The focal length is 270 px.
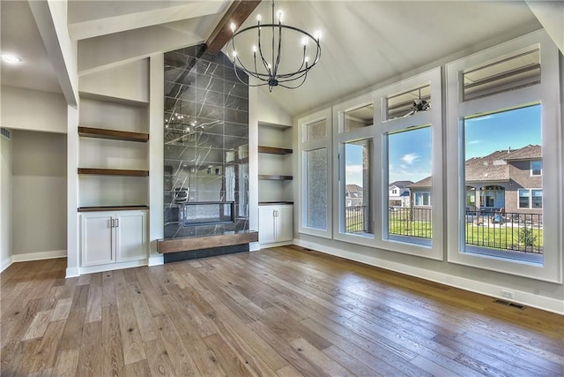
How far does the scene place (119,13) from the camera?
9.88 ft

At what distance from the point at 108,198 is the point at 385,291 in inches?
184

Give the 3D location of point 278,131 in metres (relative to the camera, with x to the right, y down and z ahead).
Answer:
(-0.08, -1.40, 6.65)

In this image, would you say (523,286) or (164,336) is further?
(523,286)

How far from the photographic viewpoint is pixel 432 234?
369cm

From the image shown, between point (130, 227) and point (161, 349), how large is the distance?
2891 millimetres

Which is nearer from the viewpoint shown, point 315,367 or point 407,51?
point 315,367

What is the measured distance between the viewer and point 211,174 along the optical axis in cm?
516

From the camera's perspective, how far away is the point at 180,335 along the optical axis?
2273 mm

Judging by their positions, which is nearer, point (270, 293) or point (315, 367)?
point (315, 367)

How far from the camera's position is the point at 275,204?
19.7 ft

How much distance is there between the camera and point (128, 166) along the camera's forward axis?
4.86 m

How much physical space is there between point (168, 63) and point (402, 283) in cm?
515

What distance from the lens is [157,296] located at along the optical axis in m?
3.16

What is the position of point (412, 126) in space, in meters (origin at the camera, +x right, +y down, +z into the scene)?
(1.93, -0.91, 3.95)

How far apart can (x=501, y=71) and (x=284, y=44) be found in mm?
3161

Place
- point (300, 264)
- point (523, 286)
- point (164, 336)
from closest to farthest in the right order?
1. point (164, 336)
2. point (523, 286)
3. point (300, 264)

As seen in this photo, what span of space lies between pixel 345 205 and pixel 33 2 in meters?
4.72

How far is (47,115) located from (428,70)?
5.93 metres

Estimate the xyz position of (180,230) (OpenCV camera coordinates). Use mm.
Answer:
(-1823, 758, 4789)

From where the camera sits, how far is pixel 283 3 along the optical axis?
4.01m

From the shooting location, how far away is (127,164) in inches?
191

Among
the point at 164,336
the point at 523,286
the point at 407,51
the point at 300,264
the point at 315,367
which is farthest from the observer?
the point at 300,264
